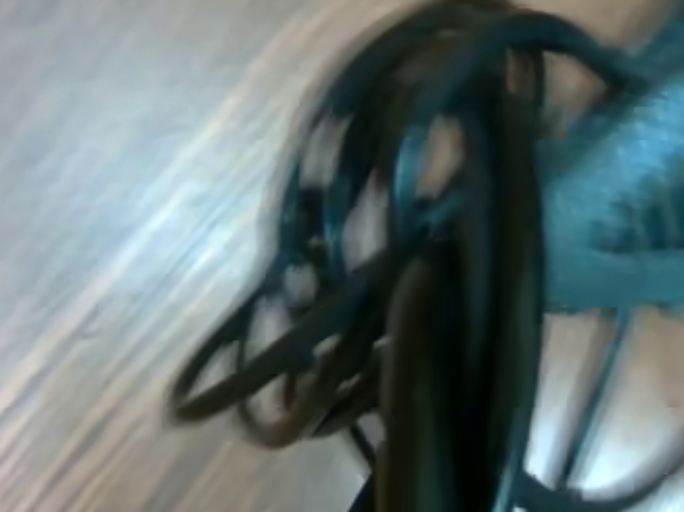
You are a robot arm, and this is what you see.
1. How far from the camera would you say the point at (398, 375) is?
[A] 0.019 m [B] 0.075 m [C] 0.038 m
B
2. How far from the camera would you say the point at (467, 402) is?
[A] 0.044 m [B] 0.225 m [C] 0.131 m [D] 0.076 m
D
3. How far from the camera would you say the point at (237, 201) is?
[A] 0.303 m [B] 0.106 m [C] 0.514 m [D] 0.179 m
A
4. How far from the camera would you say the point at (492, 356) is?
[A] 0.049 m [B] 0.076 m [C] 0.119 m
B
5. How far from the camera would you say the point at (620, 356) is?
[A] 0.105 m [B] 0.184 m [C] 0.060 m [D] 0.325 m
D
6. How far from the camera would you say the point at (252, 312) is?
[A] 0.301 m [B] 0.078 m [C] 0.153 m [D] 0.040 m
A
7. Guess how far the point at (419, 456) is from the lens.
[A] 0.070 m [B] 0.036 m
A
